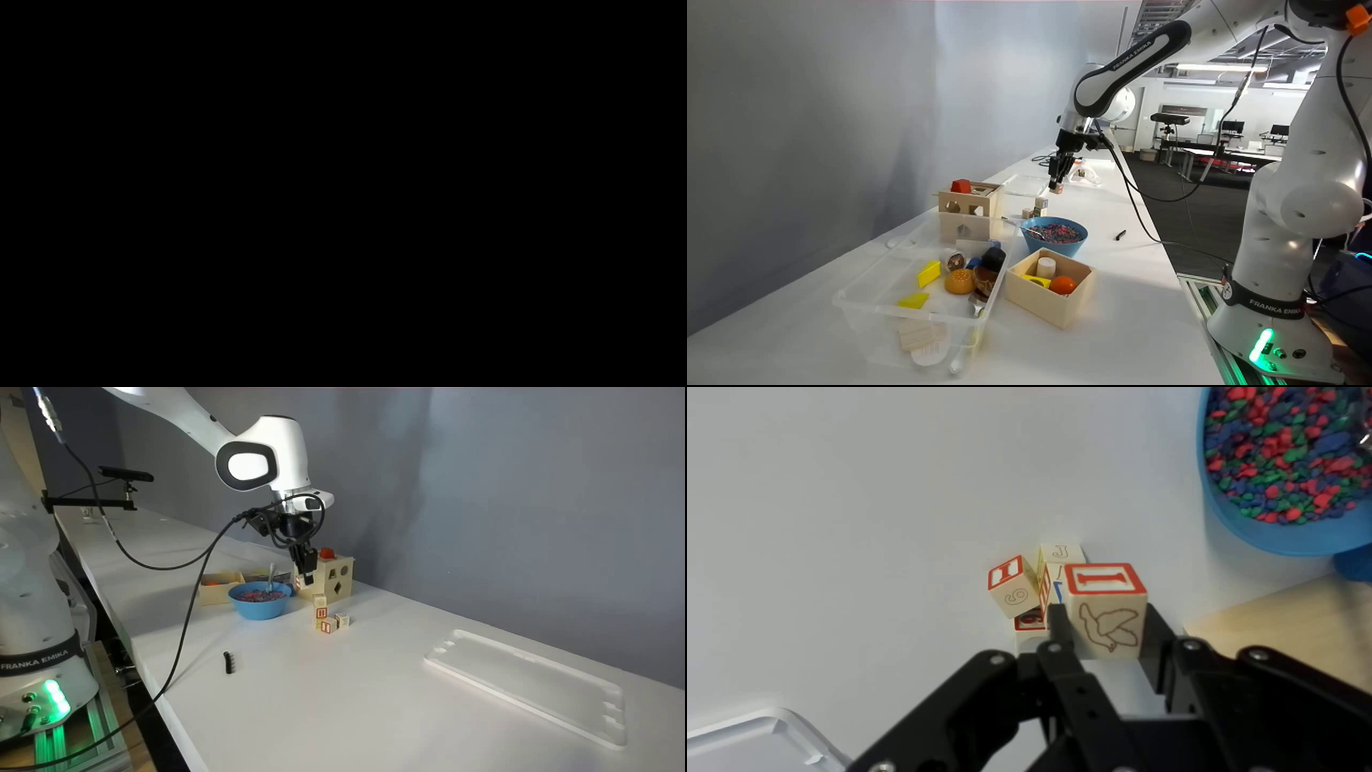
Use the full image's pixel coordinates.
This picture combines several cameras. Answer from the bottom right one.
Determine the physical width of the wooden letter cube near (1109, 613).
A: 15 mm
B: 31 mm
B

